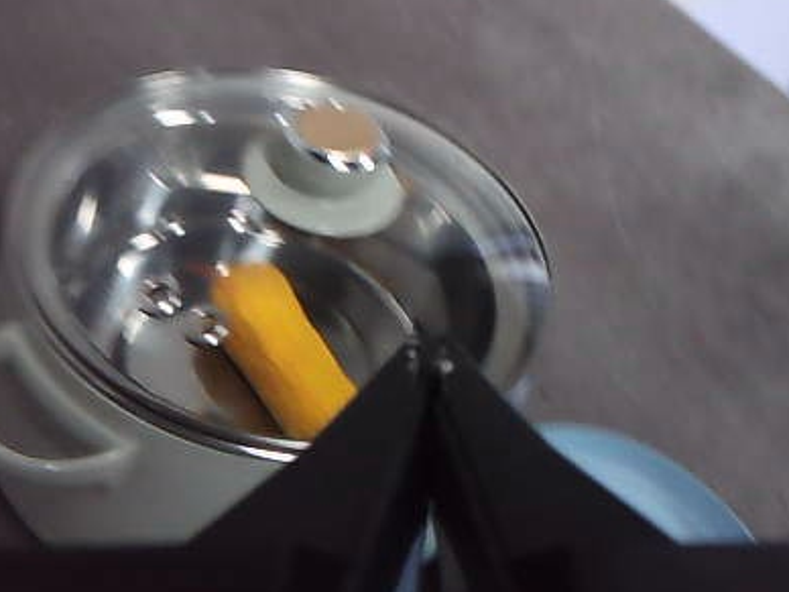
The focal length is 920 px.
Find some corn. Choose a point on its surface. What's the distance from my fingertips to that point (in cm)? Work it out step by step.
Where the fingertips would meet: pixel (427, 366), depth ≈ 13.3 cm
Corn: pixel (281, 346), depth ≈ 43.2 cm
Ahead = object depth - fingertip depth = 43.2 - 13.3 = 29.9 cm
Right of the fingertips ≈ -6.9 cm
Down from the fingertips ≈ 5.1 cm
Distance = sqrt(ahead^2 + right^2 + down^2) = sqrt(29.9^2 + (-6.9)^2 + 5.1^2) = 31.1 cm
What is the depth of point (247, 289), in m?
0.452
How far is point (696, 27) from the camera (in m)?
1.157
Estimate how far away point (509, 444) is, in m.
0.097
